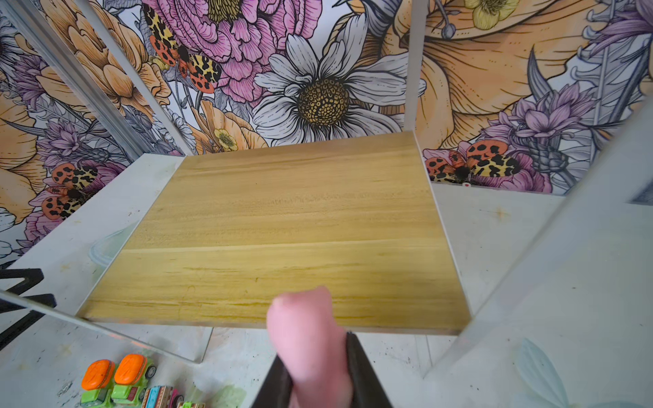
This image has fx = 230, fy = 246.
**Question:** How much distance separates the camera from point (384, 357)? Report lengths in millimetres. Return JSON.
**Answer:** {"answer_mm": 270}

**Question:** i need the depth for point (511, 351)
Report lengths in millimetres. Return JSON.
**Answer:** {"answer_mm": 253}

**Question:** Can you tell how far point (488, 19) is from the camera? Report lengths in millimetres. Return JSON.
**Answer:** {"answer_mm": 268}

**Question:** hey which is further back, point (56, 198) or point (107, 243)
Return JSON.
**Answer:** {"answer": "point (56, 198)"}

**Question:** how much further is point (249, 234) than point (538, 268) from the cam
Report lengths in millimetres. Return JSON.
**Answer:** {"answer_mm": 131}

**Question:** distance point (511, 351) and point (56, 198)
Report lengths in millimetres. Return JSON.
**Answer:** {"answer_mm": 952}

